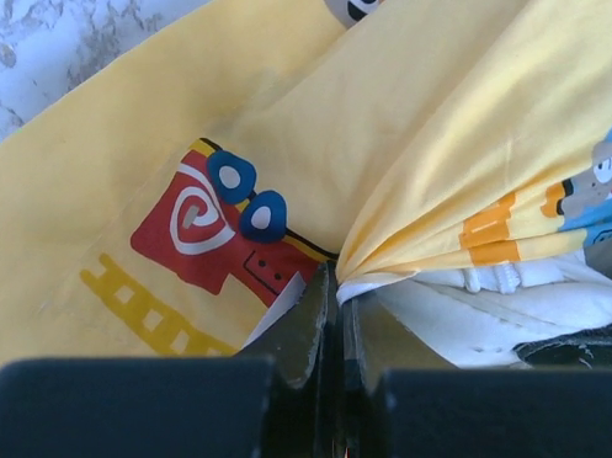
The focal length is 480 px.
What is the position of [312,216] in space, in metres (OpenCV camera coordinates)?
(0.002, -0.004, 0.138)

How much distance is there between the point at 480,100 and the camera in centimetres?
11.4

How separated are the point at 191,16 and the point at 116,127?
4.3 cm

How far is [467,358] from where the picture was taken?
0.432 feet

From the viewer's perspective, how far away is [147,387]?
0.116 ft

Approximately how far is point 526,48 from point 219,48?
0.098 m

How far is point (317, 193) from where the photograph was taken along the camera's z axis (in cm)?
13.7

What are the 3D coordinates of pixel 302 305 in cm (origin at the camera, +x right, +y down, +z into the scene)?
(-0.1, 1.6, 10.3)

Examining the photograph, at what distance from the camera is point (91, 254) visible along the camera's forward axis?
0.521 feet

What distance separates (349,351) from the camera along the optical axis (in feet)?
0.264

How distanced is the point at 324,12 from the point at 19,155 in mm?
109

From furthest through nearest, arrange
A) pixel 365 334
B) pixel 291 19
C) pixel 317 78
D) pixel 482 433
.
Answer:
pixel 291 19 > pixel 317 78 > pixel 365 334 > pixel 482 433

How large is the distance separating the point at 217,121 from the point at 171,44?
2.8 centimetres

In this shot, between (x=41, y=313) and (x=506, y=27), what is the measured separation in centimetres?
15.6

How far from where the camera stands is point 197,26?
15.9 cm

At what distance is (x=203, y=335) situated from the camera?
0.151 meters

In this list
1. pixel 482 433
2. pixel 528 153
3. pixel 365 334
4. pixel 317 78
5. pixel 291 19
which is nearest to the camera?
pixel 482 433

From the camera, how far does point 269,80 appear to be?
0.169m

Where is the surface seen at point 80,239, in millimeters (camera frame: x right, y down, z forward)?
(-71, 3, 158)

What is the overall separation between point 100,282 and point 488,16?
0.137 meters

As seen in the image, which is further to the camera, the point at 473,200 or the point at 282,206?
the point at 282,206

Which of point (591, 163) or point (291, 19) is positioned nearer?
point (591, 163)

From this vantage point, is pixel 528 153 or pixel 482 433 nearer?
pixel 482 433
